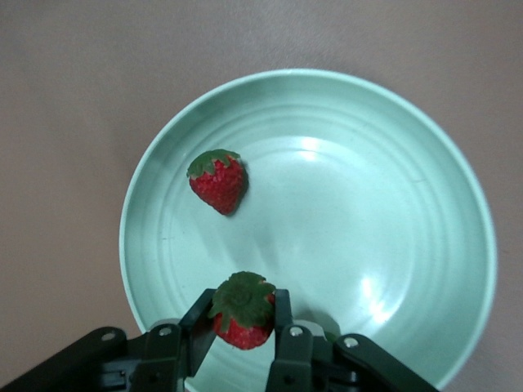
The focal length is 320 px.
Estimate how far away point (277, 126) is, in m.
0.183
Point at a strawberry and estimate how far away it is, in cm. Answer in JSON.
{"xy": [242, 310], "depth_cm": 13.5}
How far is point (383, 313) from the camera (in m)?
0.183
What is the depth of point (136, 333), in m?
0.222
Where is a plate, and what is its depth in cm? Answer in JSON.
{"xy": [319, 220], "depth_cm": 18.7}
